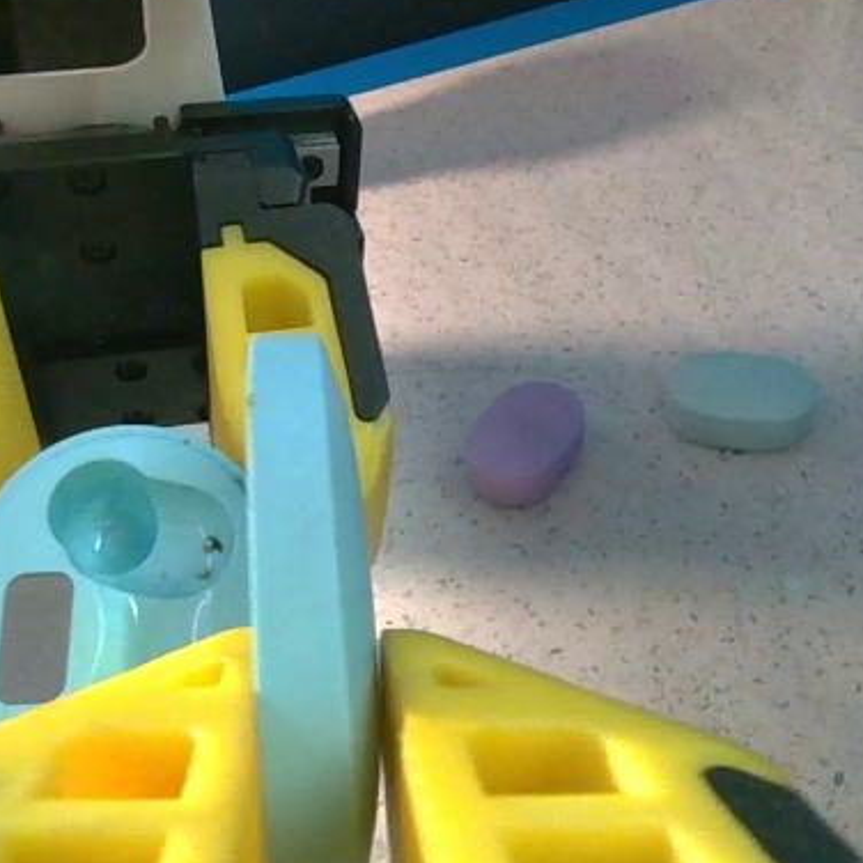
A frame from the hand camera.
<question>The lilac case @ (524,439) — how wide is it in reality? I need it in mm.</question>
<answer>43</answer>
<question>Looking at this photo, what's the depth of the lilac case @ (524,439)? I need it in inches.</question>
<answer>15.1</answer>
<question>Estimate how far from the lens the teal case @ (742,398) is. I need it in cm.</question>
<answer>37.8</answer>
